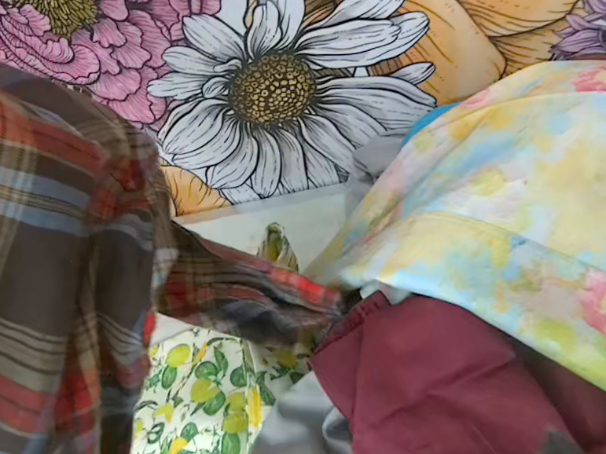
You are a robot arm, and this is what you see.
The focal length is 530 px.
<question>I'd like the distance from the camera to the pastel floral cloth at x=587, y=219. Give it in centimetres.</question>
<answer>31.0</answer>
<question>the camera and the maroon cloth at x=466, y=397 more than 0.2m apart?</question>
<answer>yes</answer>
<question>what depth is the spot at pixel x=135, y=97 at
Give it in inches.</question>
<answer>22.3</answer>
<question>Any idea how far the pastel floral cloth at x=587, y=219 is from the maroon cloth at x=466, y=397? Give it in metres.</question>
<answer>0.120</answer>
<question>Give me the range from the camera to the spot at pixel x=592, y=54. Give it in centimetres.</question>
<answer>43.5</answer>
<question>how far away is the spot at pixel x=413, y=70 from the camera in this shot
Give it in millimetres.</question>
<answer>477</answer>
